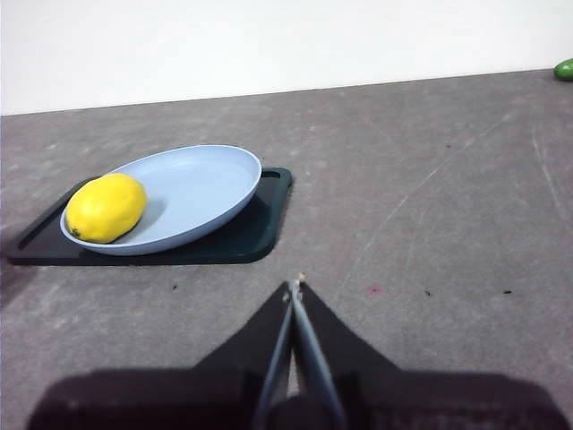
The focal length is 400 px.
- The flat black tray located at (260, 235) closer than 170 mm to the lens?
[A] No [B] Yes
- A
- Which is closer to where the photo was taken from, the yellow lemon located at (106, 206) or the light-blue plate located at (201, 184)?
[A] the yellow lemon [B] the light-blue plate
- A
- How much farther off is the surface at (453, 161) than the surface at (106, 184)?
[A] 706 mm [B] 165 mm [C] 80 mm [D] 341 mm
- C
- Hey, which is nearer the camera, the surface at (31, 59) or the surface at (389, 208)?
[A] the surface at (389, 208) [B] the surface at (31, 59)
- A
